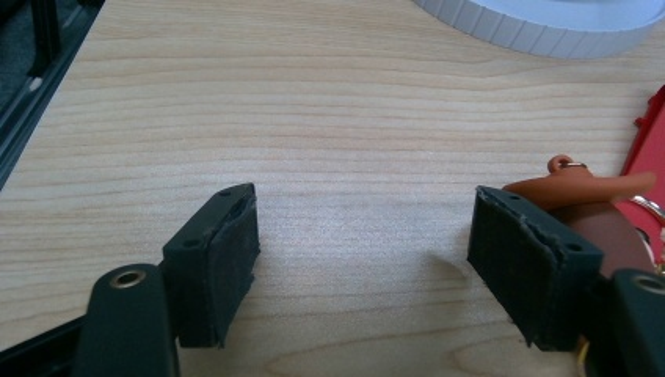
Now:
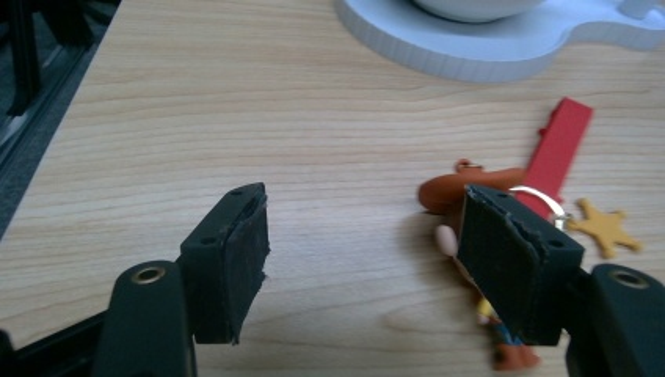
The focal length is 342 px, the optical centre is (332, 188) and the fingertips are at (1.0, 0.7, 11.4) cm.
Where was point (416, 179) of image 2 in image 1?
[486, 175]
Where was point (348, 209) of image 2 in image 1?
[404, 209]
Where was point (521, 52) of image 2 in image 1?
[615, 22]
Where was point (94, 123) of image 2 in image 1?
[100, 86]
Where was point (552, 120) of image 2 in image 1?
[654, 109]
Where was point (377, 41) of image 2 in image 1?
[437, 1]
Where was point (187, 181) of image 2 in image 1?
[207, 163]
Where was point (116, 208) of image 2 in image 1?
[122, 193]
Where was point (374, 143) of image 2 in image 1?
[434, 127]
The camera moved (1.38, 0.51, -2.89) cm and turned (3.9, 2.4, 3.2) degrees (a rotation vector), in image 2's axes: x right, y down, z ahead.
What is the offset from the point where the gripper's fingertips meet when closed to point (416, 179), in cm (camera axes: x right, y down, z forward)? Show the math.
In image 1: (486, 175)
Lens distortion: small
Without the rotation = (486, 175) rotated by (-3.9, -2.4, -3.2) degrees = (469, 190)
Shift in x = 469 − 416 = 53 px
Pixels from centre = 469 − 332 = 137 px
Depth = (focal length × move right − pixels from centre × move ahead) ÷ shift = (342 × 1.38 − 137 × (-2.89)) ÷ 53 = (471.96 − (-395.93)) ÷ 53 = 867.89 ÷ 53 = 16.4 cm
Right of the camera = (x − centre x) × depth ÷ focal length = (416 − 332) × 16.4 ÷ 342 = 4.0 cm
Down from the camera = (y − centre y) × depth ÷ focal length = (179 − 188) × 16.4 ÷ 342 = -0.4 cm
Offset = (right, down, depth) − fingertips = (4.0, -0.4, 16.4) − (1.0, 0.7, 11.4) = (3.0, -1.1, 5.0) cm
If I closed now, would that point be between the fingertips? no
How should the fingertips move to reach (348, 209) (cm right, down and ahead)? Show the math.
In image 1: (404, 209)
Lens distortion: small
Without the rotation = (404, 209) rotated by (-3.9, -2.4, -3.2) degrees = (391, 229)
Shift in x = 391 − 348 = 43 px
Pixels from centre = 391 − 332 = 59 px
Depth = (focal length × move right − pixels from centre × move ahead) ÷ shift = (342 × 1.38 − 59 × (-2.89)) ÷ 43 = (471.96 − (-170.51)) ÷ 43 = 642.47 ÷ 43 = 14.9 cm
Right of the camera = (x − centre x) × depth ÷ focal length = (348 − 332) × 14.9 ÷ 342 = 0.7 cm
Down from the camera = (y − centre y) × depth ÷ focal length = (209 − 188) × 14.9 ÷ 342 = 0.9 cm
Offset = (right, down, depth) − fingertips = (0.7, 0.9, 14.9) − (1.0, 0.7, 11.4) = (-0.3, 0.2, 3.5) cm
If I closed now, would that point be between the fingertips? no
